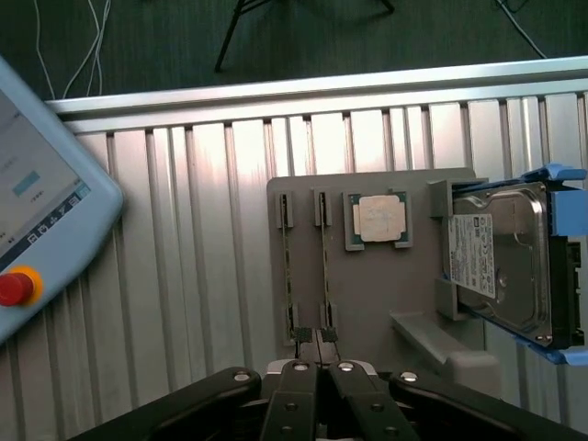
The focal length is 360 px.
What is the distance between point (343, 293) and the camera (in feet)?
1.167

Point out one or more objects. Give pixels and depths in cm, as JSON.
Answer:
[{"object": "processor", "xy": [378, 219], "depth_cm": 34.1}, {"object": "hard drive", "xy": [502, 263], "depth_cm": 24.9}, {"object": "control pendant", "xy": [37, 220], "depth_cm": 33.3}, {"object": "gray holder", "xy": [367, 304], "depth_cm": 35.6}, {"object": "slatted table", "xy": [212, 230], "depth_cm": 36.6}]

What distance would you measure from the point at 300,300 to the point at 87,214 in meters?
0.216

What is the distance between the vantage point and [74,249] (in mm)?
330

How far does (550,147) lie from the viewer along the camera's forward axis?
0.365m

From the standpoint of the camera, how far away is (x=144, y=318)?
1.199 ft

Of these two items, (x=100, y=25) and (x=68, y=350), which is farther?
(x=100, y=25)

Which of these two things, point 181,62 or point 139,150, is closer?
point 139,150

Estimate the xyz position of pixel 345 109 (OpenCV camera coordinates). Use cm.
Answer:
(5.3, -11.7, 36.5)

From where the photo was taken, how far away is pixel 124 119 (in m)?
0.366

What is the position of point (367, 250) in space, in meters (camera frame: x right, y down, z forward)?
(0.072, 0.025, 0.355)

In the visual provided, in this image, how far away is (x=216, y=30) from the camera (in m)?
1.204

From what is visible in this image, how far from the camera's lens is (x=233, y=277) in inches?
14.37

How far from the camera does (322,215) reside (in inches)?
13.35

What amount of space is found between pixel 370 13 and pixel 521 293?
122.5 cm

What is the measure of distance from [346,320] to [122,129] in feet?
0.973

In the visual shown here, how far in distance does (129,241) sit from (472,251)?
0.320m

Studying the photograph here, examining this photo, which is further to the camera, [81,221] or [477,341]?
[477,341]
